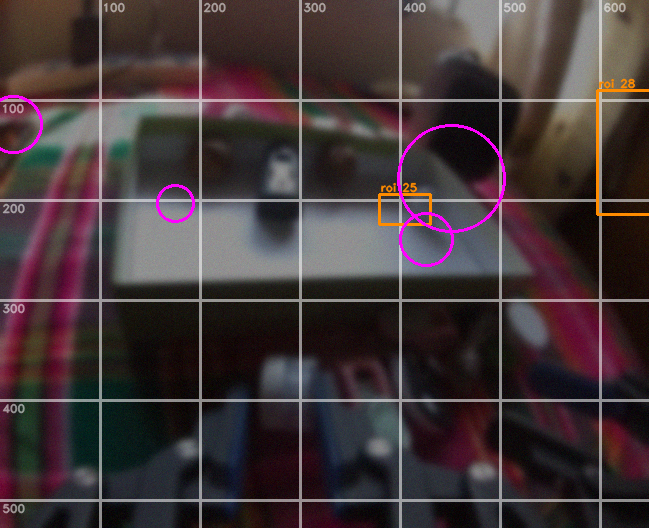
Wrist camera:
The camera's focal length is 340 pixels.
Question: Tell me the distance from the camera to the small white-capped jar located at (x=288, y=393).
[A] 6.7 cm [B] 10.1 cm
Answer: [B]

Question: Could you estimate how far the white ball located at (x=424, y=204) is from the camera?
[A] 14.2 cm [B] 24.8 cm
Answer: [B]

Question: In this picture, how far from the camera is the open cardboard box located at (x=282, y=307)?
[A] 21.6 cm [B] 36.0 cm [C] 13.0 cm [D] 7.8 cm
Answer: [C]

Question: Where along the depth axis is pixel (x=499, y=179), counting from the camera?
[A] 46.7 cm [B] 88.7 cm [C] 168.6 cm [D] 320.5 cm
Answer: [A]

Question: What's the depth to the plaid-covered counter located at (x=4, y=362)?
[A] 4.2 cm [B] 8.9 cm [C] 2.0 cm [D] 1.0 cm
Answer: [B]

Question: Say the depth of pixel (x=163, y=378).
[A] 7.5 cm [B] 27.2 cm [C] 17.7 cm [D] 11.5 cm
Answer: [D]

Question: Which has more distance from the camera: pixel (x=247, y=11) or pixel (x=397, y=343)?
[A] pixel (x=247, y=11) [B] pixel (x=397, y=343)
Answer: [A]

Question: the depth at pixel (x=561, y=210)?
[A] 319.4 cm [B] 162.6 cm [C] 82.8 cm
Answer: [C]

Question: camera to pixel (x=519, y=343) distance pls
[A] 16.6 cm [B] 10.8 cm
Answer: [A]

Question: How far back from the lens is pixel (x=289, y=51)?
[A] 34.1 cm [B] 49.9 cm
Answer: [B]

